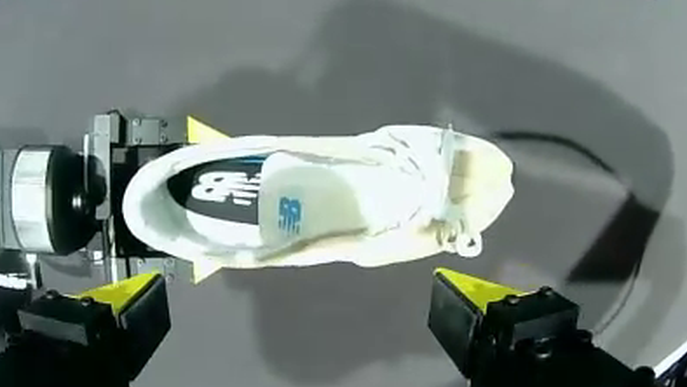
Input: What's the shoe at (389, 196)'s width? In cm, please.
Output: Somewhere near 7.8 centimeters.
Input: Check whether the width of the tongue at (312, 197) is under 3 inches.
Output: Yes.
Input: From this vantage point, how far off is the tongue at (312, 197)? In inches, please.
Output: It's roughly 8.8 inches from the lens.
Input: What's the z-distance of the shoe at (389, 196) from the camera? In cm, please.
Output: It's roughly 23.3 centimeters from the lens.
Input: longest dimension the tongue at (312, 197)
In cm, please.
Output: 9.7 centimeters or so.
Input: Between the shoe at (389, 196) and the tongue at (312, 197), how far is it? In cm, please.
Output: Straight line: 5.1 centimeters.
